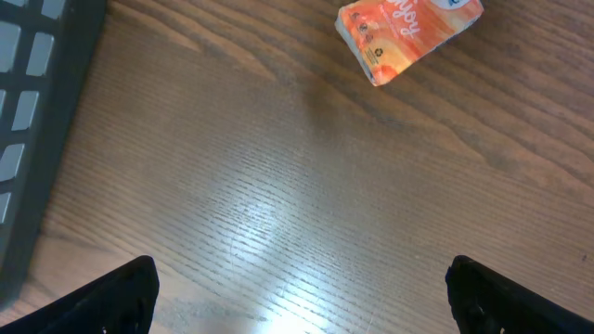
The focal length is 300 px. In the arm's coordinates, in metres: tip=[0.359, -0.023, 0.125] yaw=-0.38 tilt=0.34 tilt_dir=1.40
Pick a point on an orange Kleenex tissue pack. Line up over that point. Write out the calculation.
Orange Kleenex tissue pack: pixel (393, 31)
Going straight down, the gripper lands at: (311, 190)
Gap right in the picture ≈ 0.049 m
Gap up in the picture ≈ 0.105 m
Picture right, in the arm's axes = (cos(yaw), sin(yaw)) = (cos(-0.38), sin(-0.38)) = (0.929, -0.371)
Picture up, in the arm's axes = (-sin(yaw), cos(yaw)) = (0.371, 0.929)
Move = gap right · picture right + gap up · picture up = 0.049 · (0.929, -0.371) + 0.105 · (0.371, 0.929) = (0.084, 0.079) m
Target = tip + move = (0.359, -0.023) + (0.084, 0.079) = (0.443, 0.056) m
Distance to move = √(0.084² + 0.079²) = 0.115 m
Lined up before the move (within 0.02 m)? 0.115 ≥ 0.02, so no
